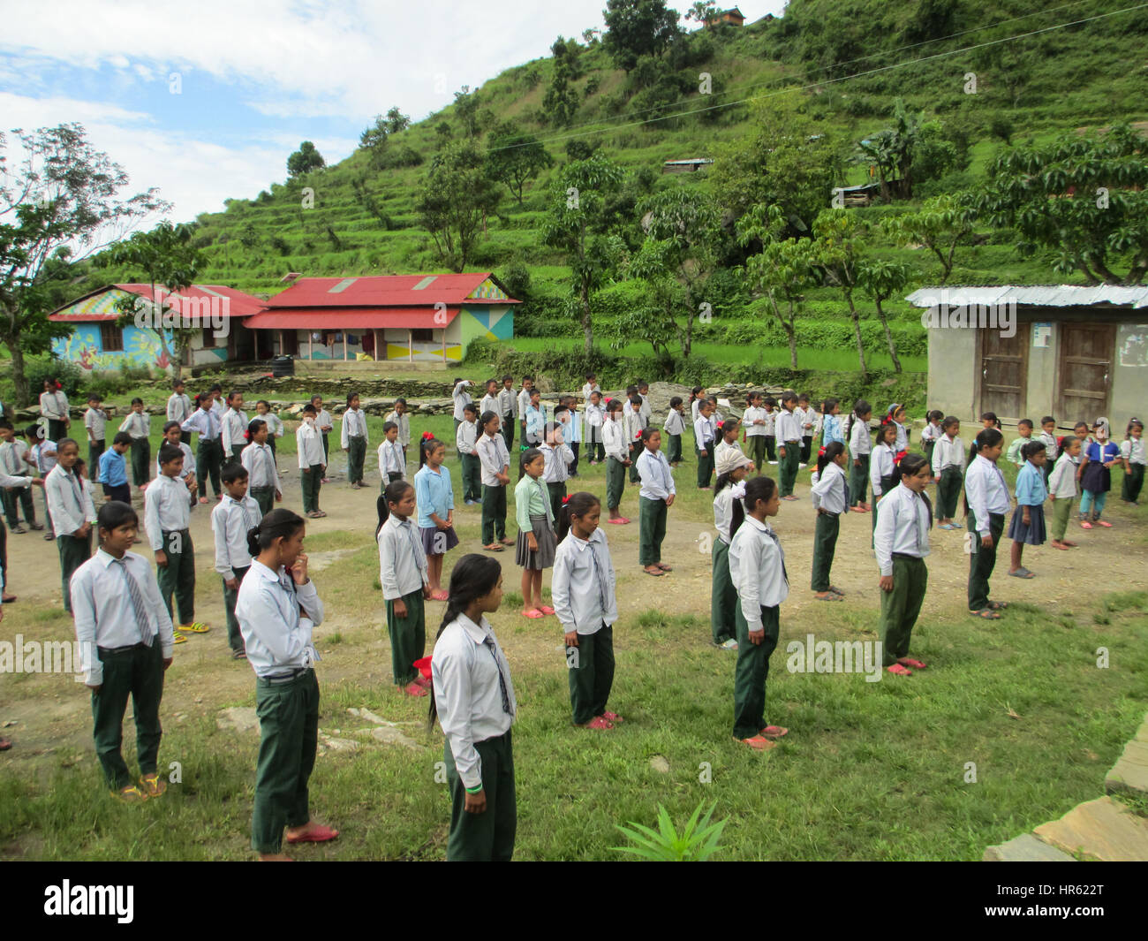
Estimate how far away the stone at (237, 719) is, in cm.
584.0
